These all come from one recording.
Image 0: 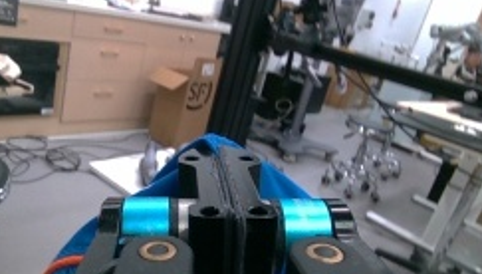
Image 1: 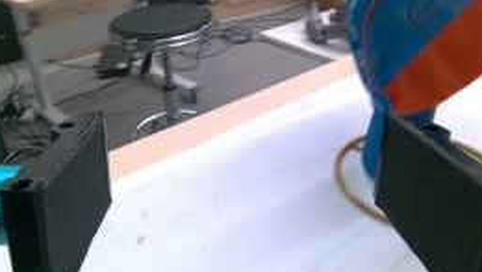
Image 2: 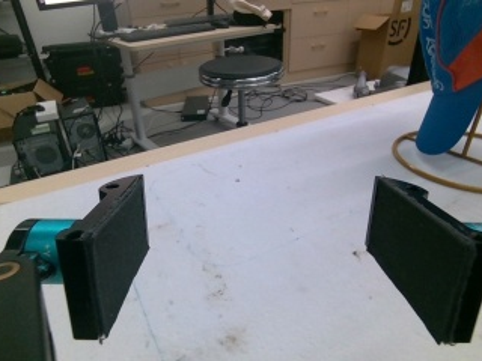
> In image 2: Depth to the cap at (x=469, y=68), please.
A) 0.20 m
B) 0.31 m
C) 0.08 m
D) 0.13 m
B
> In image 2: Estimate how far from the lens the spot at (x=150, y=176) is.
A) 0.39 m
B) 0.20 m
A
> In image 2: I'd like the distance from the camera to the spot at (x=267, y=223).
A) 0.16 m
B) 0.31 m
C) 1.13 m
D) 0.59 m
B
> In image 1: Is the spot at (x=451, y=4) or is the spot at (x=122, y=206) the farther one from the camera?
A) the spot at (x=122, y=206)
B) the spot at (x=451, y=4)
A
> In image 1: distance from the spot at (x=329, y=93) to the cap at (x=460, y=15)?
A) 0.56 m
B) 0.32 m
B
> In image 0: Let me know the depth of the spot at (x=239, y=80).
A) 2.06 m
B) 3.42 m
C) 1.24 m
C
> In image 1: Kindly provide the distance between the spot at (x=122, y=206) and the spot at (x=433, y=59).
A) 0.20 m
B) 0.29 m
B
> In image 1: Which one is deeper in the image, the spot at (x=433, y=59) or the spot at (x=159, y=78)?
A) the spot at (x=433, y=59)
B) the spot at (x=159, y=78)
B
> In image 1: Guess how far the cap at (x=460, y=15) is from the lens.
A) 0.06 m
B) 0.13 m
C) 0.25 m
C
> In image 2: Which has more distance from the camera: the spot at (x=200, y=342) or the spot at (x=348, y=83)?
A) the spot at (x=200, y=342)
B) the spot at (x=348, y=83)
B
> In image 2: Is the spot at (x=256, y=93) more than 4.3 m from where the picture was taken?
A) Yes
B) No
B
